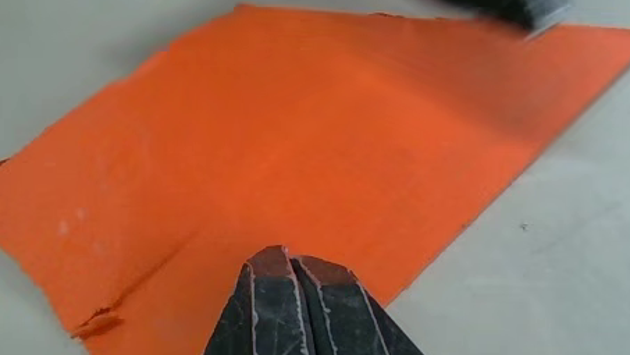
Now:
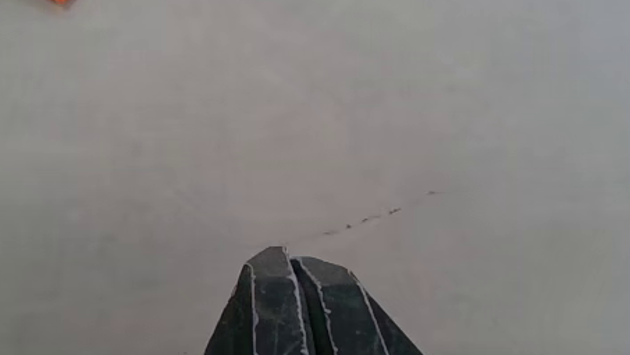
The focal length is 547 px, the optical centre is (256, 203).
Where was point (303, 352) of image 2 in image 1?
on the gripper
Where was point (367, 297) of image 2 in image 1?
on the gripper
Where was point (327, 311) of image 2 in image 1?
on the gripper
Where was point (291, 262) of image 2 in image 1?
on the gripper
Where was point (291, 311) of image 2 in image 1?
on the gripper
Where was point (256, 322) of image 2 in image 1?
on the gripper
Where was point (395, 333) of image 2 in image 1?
on the gripper
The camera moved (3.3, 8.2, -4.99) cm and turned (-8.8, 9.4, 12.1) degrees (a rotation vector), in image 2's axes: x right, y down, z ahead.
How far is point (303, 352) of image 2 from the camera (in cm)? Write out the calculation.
In image 1: it moves with the camera, so can't triangulate
Estimated depth ~ 6.6 cm
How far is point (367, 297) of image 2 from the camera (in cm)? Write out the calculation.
In image 1: it moves with the camera, so can't triangulate
Estimated depth ~ 7.4 cm
